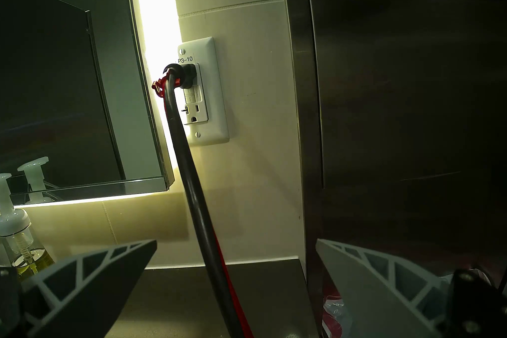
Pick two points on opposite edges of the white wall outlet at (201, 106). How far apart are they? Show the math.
Real size ≈ 12.1 cm
Opposite edges: (191, 41), (207, 145)
Size in the image = √((207 − 191)² + (145 − 41)²) = 105 px
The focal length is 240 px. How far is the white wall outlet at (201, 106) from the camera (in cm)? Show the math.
Depth = focal length × real size ÷ size in the image = 240 × 12.1 ÷ 105 = 27.7 cm
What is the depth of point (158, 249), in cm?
35.9
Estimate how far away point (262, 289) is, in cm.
30.3
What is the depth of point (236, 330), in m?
0.116
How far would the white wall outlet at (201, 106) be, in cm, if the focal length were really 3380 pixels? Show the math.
Depth = focal length × real size ÷ size in the image = 3380 × 12.1 ÷ 105 = 389.5 cm
